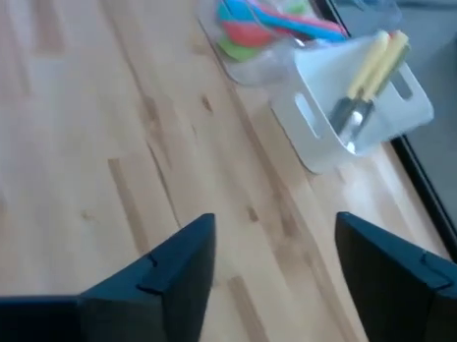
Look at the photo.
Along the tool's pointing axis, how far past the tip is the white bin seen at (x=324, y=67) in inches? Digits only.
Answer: 14.2
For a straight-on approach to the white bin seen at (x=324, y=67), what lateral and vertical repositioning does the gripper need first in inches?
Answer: right 3.4; up 1.5
